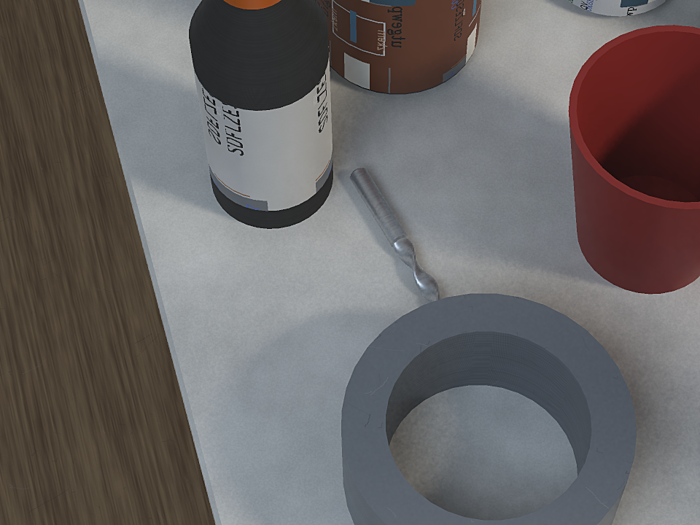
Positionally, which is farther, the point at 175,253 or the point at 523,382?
the point at 175,253

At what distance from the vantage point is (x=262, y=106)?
2.100 feet

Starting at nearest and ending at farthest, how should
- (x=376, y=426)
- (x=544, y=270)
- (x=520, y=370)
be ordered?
(x=376, y=426)
(x=520, y=370)
(x=544, y=270)

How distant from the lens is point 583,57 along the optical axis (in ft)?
2.502

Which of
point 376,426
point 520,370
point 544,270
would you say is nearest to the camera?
point 376,426

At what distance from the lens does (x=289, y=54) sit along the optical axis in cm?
62.5

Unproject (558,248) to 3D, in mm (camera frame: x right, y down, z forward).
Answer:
(88, -6, 714)

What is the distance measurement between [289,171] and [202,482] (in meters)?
0.913

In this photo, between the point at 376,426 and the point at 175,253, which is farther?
the point at 175,253

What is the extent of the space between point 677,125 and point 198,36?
0.673ft

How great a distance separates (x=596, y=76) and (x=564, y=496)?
0.545ft

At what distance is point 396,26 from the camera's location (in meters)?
0.706

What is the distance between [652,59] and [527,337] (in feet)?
0.411

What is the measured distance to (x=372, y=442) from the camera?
0.620 meters

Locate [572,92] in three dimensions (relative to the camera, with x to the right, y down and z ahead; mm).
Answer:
(85, -65, 645)

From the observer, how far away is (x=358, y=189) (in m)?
0.723

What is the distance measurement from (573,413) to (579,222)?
0.281 ft

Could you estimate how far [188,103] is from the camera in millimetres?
752

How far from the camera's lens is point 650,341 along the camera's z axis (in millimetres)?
692

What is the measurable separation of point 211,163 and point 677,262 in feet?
0.639

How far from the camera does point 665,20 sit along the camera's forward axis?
0.772m

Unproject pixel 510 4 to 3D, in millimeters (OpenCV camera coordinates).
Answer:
(74, -119, 778)

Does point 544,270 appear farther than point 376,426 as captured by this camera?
Yes
